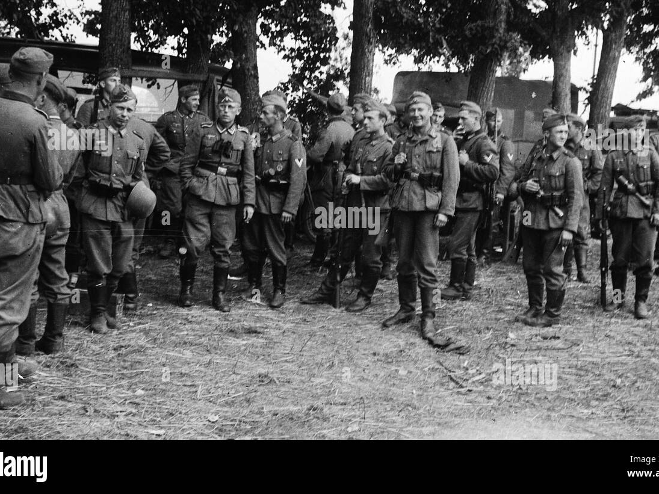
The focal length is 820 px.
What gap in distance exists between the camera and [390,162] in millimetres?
7642

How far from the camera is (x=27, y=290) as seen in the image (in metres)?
5.25

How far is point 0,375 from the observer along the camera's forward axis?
5.17 m

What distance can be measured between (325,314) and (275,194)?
50.8 inches

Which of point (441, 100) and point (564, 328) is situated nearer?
point (564, 328)

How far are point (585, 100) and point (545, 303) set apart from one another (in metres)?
18.6

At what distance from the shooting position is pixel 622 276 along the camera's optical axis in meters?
8.37

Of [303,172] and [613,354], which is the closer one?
[613,354]

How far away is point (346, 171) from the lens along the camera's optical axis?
27.0ft

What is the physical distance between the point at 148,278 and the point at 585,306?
15.8 ft

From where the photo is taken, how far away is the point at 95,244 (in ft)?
22.6

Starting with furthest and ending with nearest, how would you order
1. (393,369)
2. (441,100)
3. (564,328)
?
(441,100) > (564,328) > (393,369)

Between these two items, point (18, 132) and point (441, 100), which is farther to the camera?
point (441, 100)

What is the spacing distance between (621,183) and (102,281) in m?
5.04

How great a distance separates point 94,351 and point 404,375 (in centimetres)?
243

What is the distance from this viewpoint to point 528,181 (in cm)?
775

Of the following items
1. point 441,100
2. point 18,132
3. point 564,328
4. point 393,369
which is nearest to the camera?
point 18,132

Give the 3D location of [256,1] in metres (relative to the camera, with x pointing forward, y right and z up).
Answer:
(12.82, -1.14, 3.82)

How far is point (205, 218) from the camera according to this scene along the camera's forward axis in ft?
25.9

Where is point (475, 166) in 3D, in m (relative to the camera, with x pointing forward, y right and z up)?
(8.62, 1.54, 0.84)

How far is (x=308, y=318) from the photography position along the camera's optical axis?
7.91m

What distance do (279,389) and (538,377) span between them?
6.48 ft

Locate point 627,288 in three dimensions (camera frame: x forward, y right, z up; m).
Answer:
(9.47, 3.46, -0.48)
